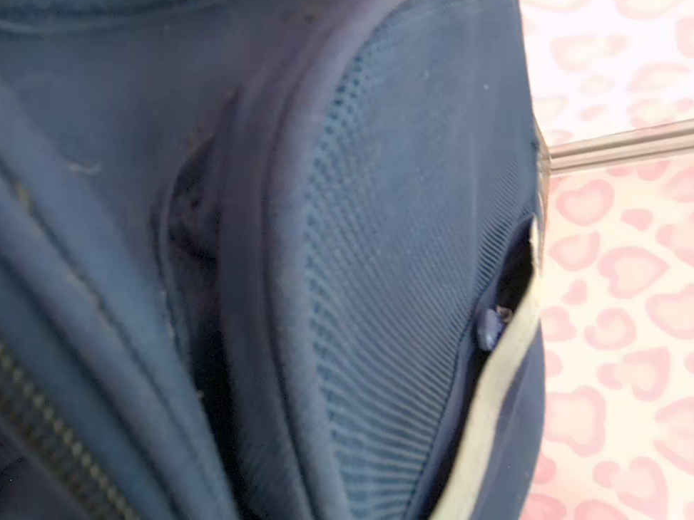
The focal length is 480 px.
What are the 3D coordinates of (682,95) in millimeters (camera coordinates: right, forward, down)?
(414, 761, -192)

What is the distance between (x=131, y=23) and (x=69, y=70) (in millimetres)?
12

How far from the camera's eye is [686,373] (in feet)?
2.375

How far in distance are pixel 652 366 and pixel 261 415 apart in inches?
31.22

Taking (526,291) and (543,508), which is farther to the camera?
(543,508)

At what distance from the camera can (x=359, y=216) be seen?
75 mm

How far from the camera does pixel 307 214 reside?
0.211 ft

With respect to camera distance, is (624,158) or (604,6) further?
(624,158)

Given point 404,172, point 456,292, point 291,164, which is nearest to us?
point 291,164

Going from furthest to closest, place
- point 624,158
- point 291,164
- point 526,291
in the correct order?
point 624,158, point 526,291, point 291,164

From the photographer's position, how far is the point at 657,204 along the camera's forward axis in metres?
0.815

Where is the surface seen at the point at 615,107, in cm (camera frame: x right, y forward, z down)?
(35.2, 79.0, -19.1)

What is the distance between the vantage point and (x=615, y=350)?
0.767 m

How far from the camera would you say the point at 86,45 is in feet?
0.206

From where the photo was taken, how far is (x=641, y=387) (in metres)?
0.737

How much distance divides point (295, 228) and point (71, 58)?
38 millimetres

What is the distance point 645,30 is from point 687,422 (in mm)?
445

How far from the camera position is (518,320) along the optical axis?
0.552 ft

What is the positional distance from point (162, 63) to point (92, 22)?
0.011 metres

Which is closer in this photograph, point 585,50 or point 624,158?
point 585,50

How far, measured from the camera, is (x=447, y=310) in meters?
0.123

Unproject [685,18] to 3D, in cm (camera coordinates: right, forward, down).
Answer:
(35.5, 65.8, -24.3)

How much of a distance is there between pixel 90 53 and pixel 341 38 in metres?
0.035
